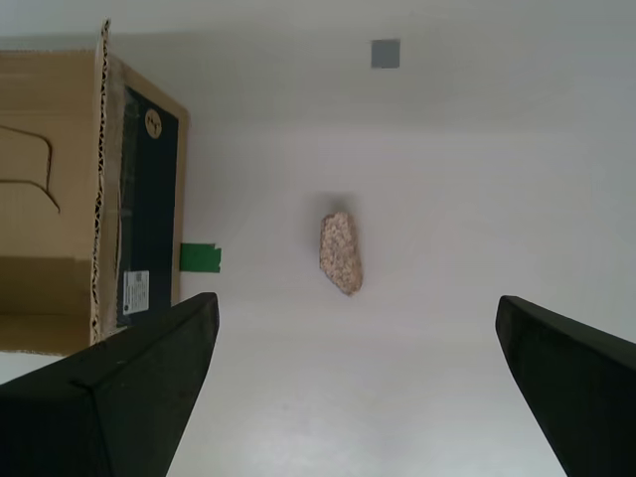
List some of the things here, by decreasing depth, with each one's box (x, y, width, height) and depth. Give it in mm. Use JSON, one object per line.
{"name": "green tape piece", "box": [180, 243, 42, 30], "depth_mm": 353}
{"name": "gray square", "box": [372, 39, 28, 30], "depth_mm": 334}
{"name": "cardboard box", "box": [0, 22, 189, 333], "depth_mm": 323}

